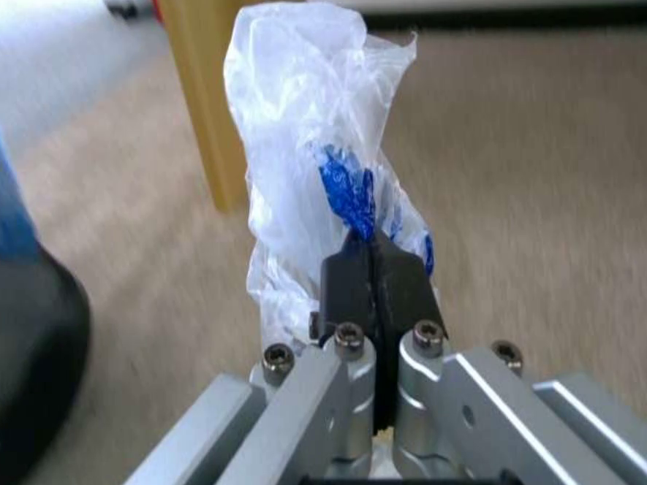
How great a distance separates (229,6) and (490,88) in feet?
1.76

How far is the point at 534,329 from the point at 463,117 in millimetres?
394

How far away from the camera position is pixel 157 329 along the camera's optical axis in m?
0.44

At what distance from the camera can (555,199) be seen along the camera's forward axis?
1.601 feet

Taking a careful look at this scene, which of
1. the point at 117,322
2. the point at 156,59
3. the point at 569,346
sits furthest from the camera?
the point at 156,59

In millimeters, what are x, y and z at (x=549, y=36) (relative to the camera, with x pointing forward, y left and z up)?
(866, -562, 385)

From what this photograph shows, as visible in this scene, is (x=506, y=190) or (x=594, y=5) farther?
(x=594, y=5)

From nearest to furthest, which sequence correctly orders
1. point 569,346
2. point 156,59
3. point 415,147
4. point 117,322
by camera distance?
point 569,346
point 117,322
point 415,147
point 156,59

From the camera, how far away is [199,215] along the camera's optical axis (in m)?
0.59

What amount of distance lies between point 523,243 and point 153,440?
0.46 m

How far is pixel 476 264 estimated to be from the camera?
1.430 feet

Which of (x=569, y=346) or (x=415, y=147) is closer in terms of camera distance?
(x=569, y=346)

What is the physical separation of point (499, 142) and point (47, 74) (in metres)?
1.40

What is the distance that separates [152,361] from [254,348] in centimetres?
11.9

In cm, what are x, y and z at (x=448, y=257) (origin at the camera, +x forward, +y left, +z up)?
(45.0, -16.0, -1.4)

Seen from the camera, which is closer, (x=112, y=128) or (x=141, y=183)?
(x=141, y=183)

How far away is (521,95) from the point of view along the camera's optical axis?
2.280 ft

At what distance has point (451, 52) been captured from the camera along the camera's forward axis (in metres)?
0.88

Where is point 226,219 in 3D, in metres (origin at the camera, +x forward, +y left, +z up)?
(0.574, 0.154, 0.028)

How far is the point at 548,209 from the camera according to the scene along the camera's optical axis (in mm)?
477

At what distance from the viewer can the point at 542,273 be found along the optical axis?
41.1cm

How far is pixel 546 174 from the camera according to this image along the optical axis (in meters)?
0.53

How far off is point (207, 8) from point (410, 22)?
2.175 ft
